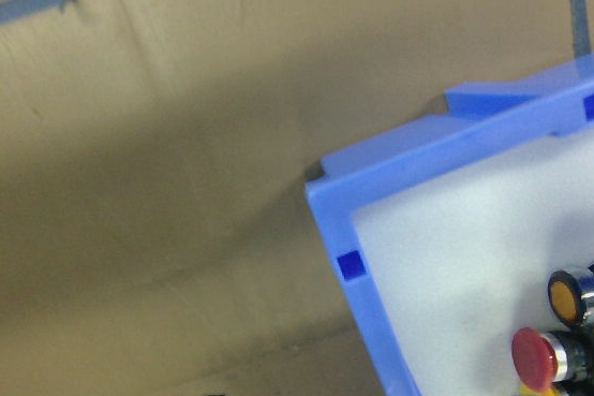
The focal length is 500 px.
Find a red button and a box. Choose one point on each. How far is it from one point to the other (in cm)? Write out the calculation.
Red button: at (534, 360), depth ≈ 30.6 cm
Box: at (448, 215), depth ≈ 30.0 cm
Offset in the image plane ≈ 10.4 cm
Depth offset = 30.6 − 30.0 = 0.6 cm
Straight-line distance = √(offset in the image plane² + depth offset²) = √(10.4² + 0.6²) = 10.4 cm
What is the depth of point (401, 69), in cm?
28.3
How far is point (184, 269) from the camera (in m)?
0.313
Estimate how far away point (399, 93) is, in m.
0.288
